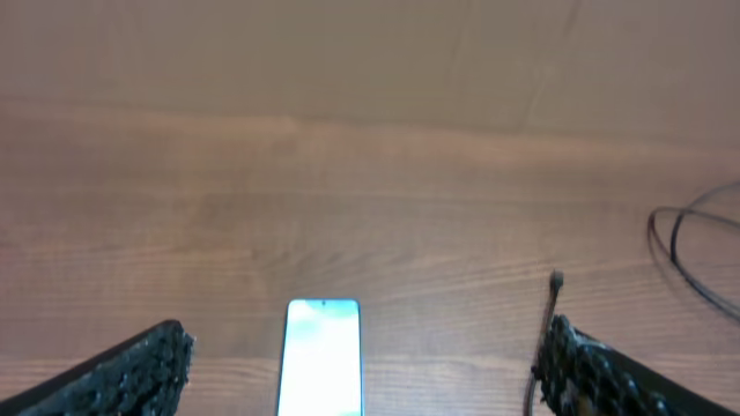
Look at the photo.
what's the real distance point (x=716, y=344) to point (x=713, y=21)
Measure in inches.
The real-world distance between point (x=716, y=344) and point (x=713, y=21) is approximately 16.9 inches.
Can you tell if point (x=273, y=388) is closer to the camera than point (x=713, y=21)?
Yes
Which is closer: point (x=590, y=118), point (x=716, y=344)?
Comparing point (x=590, y=118) and point (x=716, y=344), the smaller distance from the camera belongs to point (x=716, y=344).
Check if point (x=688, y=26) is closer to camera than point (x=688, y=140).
Yes
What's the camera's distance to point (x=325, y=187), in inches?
The distance between the lens and point (x=325, y=187) is 20.0 inches.
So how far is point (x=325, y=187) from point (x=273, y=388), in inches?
The 3D distance between point (x=325, y=187) and point (x=273, y=388) comes to 10.1 inches.
